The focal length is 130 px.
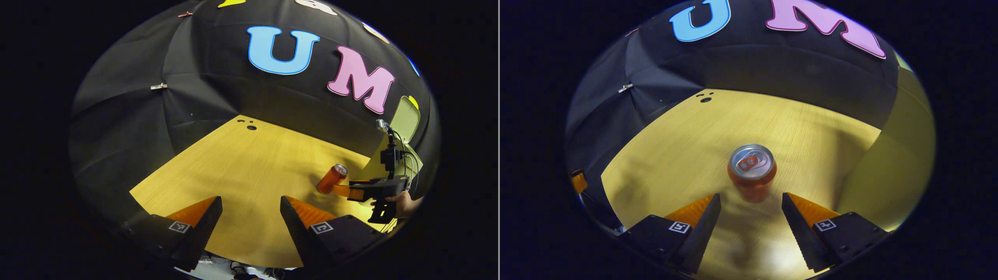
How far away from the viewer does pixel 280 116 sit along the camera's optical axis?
2.192ft

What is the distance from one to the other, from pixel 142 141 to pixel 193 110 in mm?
372

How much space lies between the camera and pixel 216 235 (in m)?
0.193

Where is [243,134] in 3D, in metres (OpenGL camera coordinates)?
(-0.025, 0.048, -0.599)

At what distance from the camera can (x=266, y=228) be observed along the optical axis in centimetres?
22.8

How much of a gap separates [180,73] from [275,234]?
871 millimetres

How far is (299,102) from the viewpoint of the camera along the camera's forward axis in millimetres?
571

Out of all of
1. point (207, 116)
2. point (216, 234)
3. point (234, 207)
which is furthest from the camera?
point (207, 116)

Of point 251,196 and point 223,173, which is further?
point 223,173

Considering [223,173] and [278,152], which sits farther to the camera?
[278,152]

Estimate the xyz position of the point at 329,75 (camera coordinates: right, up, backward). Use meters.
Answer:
(0.372, 0.360, -0.402)

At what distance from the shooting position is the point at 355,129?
0.487 meters

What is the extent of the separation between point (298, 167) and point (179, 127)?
0.692 m

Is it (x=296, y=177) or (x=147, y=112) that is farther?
(x=147, y=112)

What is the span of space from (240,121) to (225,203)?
1.913 feet

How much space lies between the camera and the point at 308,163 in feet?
1.561

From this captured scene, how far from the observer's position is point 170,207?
0.728ft

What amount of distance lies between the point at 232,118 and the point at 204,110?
0.192 m

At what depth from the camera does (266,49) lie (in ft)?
1.414

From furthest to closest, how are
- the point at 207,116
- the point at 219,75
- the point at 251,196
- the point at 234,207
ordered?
the point at 207,116 > the point at 219,75 > the point at 251,196 > the point at 234,207

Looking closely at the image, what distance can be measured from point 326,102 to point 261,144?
407mm

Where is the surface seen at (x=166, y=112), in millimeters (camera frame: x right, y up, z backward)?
(-469, 202, -576)

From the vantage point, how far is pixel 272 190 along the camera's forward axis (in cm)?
33.8
